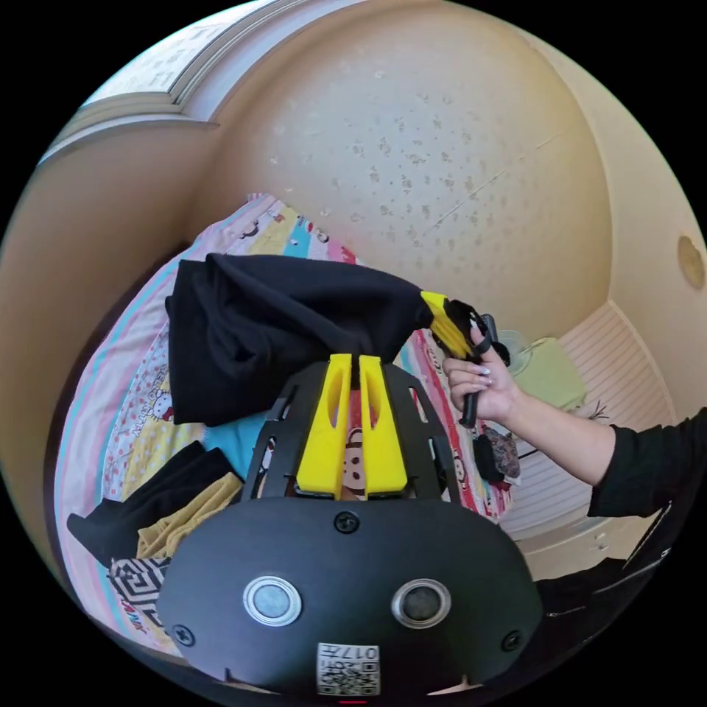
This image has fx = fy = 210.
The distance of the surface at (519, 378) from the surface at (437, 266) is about 2.5 meters.
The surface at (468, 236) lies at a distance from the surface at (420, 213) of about 0.6 meters.
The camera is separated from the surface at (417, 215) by 1.6 meters.
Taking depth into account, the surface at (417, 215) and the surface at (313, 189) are 1.0 meters apart.
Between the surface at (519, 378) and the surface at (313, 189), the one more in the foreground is the surface at (313, 189).
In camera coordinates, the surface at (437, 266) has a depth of 2.0 meters.
